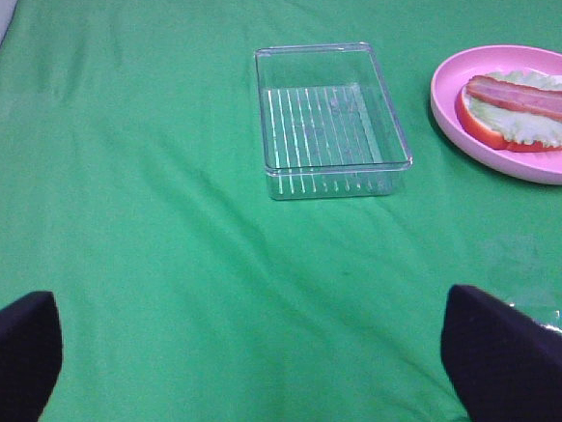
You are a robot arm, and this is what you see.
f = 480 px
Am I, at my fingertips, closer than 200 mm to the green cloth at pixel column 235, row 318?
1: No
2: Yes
1: No
